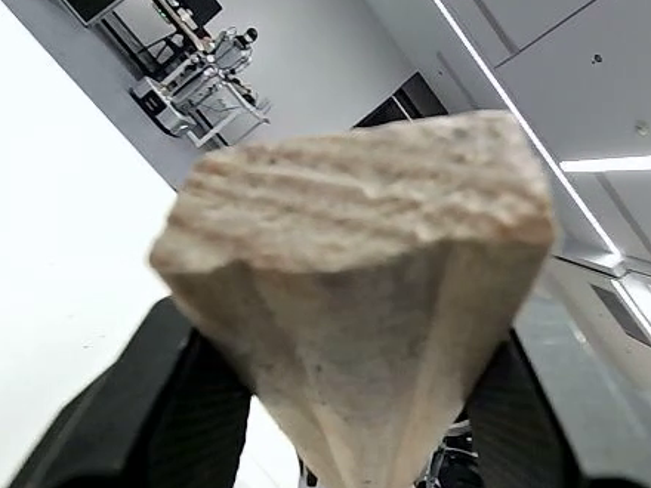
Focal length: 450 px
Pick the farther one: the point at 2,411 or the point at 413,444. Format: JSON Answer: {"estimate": "point at 2,411"}
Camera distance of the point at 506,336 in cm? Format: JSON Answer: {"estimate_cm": 6.4}
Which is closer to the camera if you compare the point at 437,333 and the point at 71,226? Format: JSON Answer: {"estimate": "point at 437,333"}
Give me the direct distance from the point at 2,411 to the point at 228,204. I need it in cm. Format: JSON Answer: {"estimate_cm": 24.8}
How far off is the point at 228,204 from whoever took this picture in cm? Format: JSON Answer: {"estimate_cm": 6.2}
